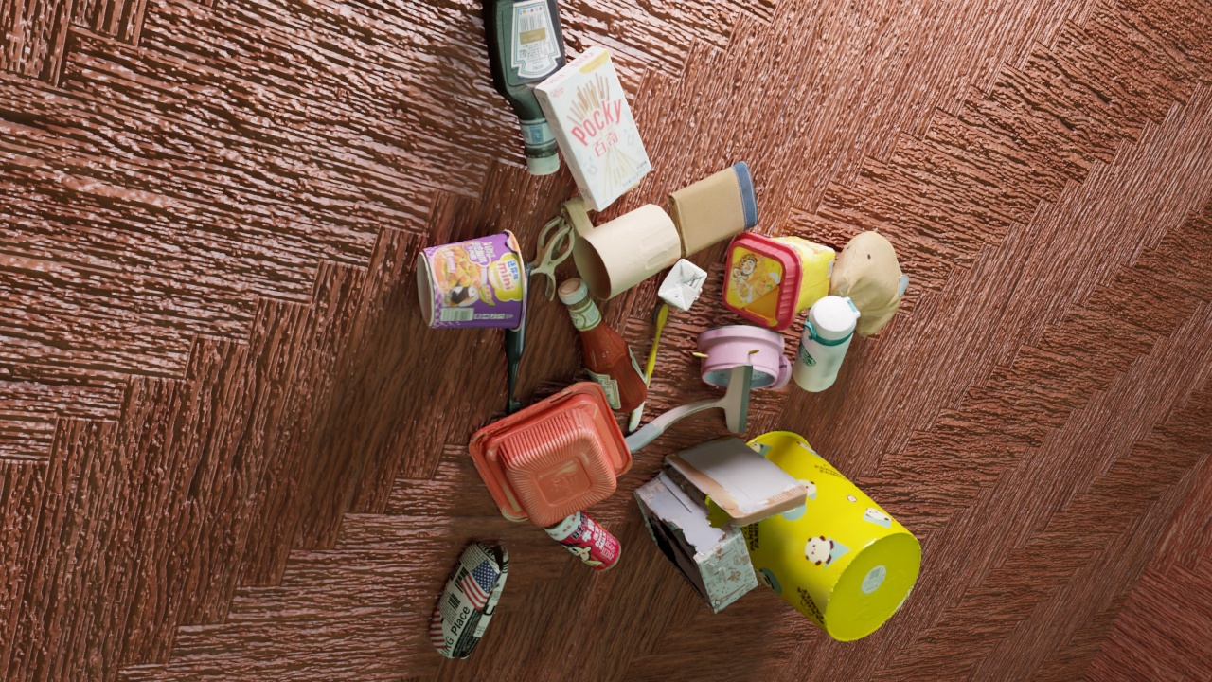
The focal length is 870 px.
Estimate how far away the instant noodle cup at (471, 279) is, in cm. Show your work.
Opposite edges: (416, 276), (526, 276)
Real span ~ 11.8 cm
Span in pixels = 526 - 416 = 110 px
Depth = focal length * real span / span in pixels = 870 * 11.8 / 110 = 93.3 cm
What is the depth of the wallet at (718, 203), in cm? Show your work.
Opposite edges: (675, 226), (754, 189)
Real span ~ 11.1 cm
Span in pixels = sqrt((754 - 675)**2 + (226 - 189)**2) = 87 px
Depth = focal length * real span / span in pixels = 870 * 11.1 / 87 = 111.0 cm
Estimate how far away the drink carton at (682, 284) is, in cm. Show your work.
Opposite edges: (695, 264), (670, 306)
Real span ~ 6.0 cm
Span in pixels = sqrt((695 - 670)**2 + (306 - 264)**2) = 49 px
Depth = focal length * real span / span in pixels = 870 * 6.0 / 49 = 106.5 cm
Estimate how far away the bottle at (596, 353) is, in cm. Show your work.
Opposite edges: (563, 280), (635, 408)
Real span ~ 18.2 cm
Span in pixels = sqrt((635 - 563)**2 + (408 - 280)**2) = 147 px
Depth = focal length * real span / span in pixels = 870 * 18.2 / 147 = 107.7 cm
